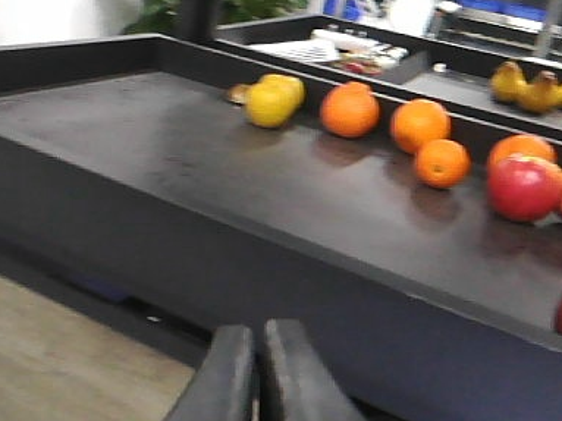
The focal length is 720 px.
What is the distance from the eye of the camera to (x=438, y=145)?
1095 mm

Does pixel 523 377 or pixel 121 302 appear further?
pixel 121 302

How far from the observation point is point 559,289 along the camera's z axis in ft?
2.76

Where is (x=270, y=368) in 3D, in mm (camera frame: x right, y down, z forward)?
(-2, 23, 104)

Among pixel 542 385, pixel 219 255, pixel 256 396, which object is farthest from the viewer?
pixel 219 255

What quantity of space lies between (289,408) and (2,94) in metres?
1.17

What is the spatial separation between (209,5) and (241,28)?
0.31m

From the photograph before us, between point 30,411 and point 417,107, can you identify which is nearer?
point 30,411

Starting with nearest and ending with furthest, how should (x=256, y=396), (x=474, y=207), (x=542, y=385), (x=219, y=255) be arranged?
(x=256, y=396) → (x=542, y=385) → (x=219, y=255) → (x=474, y=207)

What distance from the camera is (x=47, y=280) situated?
89.3 centimetres

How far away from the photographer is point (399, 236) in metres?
0.91

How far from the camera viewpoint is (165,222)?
2.311 ft

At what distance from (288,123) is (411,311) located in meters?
0.75

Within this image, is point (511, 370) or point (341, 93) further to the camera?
point (341, 93)

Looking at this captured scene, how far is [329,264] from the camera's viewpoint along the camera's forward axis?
2.069 feet

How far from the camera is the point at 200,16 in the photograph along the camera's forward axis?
4.947 ft

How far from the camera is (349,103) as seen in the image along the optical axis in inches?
49.23

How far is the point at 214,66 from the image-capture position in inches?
57.49

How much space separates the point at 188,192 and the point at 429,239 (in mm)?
308

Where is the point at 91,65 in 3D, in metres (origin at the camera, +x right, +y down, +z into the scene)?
(-0.351, -0.270, 1.333)

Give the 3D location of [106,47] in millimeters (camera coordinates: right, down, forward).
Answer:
(-330, -308, 1358)

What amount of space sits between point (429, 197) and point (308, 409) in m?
1.00

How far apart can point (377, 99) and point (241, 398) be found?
1.27 meters
